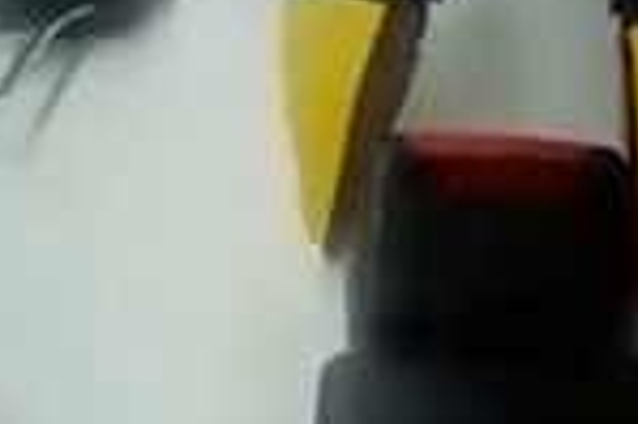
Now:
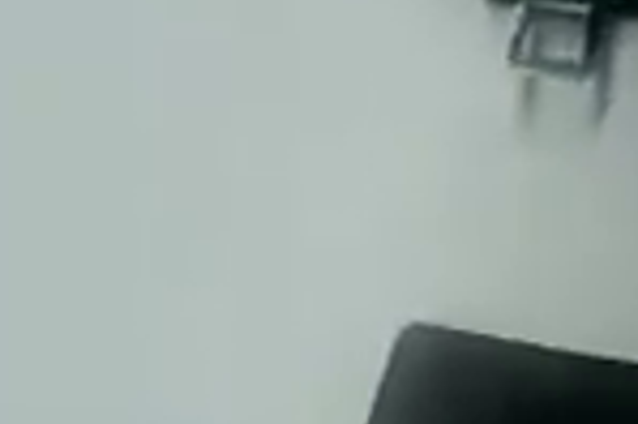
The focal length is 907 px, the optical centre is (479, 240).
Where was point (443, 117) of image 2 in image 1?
out of view
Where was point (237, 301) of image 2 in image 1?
out of view
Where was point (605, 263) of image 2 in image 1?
out of view
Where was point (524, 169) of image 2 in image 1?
out of view
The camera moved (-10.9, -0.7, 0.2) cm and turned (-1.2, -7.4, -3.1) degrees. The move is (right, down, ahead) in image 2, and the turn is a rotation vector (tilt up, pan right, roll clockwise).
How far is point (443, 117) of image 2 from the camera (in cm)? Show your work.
In image 1: out of view, so can't triangulate
Depth by eye ≈ 21.3 cm
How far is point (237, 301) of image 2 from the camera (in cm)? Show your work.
In image 1: out of view, so can't triangulate
Depth by eye ≈ 17.9 cm
